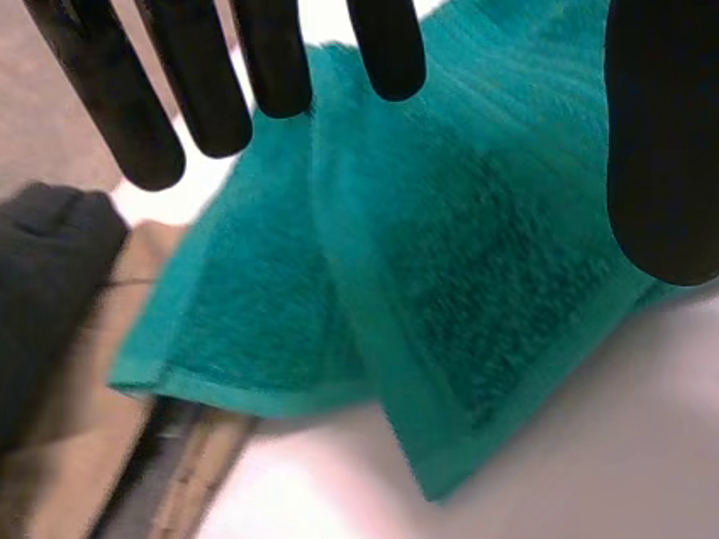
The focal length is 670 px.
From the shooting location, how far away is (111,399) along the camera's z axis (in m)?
0.25

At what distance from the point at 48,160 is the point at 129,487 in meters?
0.45

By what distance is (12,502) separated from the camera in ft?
0.75

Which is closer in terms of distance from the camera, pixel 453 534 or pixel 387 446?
pixel 453 534

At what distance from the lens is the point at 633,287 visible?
0.15 meters

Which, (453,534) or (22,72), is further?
(22,72)

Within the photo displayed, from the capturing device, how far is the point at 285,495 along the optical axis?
0.19 m

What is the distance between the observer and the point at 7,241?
0.25m

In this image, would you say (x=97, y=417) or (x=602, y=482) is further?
(x=97, y=417)

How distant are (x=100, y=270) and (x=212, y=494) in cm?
13.3

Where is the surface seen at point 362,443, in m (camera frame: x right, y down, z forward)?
(0.001, 0.047, 0.183)

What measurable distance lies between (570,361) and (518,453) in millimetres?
24

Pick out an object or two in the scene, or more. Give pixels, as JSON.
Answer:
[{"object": "towel", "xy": [253, 290]}]

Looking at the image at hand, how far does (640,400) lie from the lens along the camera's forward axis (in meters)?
0.14

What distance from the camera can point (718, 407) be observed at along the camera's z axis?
0.413 ft

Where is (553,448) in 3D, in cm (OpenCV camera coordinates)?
(4.1, 3.8, 14.4)

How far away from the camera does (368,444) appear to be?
0.18 meters

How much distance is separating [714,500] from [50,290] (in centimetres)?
23.2
